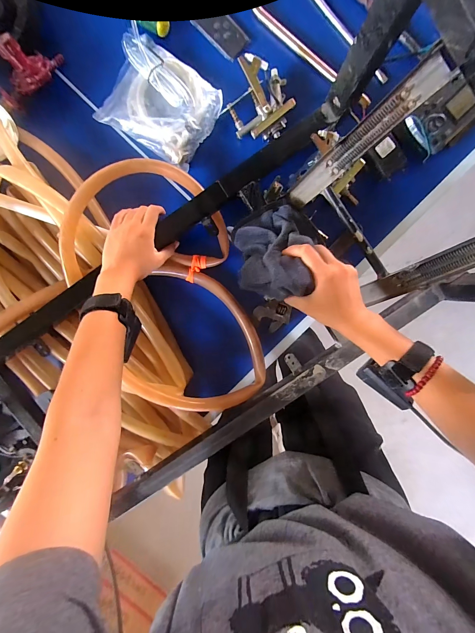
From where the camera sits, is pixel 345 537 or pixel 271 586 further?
pixel 345 537

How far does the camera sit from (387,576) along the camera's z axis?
0.626 feet

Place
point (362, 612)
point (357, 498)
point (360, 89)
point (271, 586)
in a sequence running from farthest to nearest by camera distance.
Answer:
point (360, 89)
point (357, 498)
point (271, 586)
point (362, 612)

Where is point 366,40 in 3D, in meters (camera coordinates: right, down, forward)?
(0.132, -0.284, 0.285)

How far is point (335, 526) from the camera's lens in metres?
0.251

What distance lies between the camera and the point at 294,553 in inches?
8.36

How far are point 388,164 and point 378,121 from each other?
0.487 feet

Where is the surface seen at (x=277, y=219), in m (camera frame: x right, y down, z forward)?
(0.058, -0.142, 0.404)

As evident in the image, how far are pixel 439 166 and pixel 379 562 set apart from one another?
0.531 m

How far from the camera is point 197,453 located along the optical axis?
45.3 centimetres

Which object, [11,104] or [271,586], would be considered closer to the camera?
[271,586]

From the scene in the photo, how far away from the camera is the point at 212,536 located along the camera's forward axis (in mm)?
361

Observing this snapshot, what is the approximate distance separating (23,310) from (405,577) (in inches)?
22.87

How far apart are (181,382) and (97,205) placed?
0.332 metres

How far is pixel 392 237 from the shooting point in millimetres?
480

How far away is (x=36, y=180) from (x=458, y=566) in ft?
2.087

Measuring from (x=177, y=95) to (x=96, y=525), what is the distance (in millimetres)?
544

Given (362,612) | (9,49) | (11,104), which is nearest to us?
(362,612)

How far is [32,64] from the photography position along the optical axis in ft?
1.386

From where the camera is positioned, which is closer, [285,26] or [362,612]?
[362,612]

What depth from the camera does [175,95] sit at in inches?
16.98

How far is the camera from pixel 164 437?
1.597ft

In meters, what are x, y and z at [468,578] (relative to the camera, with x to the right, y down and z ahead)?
(0.152, 0.173, 0.182)
